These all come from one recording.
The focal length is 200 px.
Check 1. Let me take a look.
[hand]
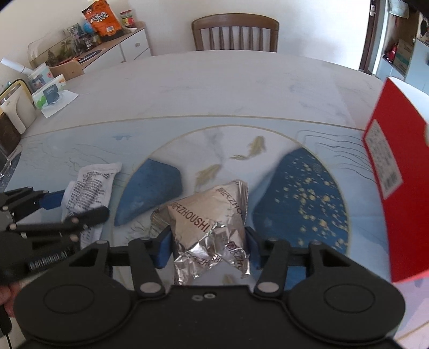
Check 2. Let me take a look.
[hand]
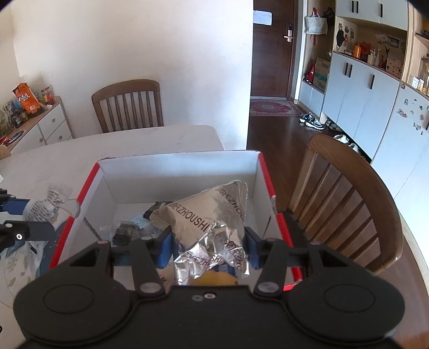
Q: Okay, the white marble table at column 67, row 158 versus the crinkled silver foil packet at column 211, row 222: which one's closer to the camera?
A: the crinkled silver foil packet
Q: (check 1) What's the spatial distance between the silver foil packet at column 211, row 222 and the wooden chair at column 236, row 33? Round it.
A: around 113 cm
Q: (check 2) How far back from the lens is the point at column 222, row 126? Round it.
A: around 134 cm
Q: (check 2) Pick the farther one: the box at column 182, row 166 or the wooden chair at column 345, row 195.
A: the wooden chair
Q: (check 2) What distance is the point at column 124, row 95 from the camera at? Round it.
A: around 108 cm
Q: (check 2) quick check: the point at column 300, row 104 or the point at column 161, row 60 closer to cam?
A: the point at column 161, row 60
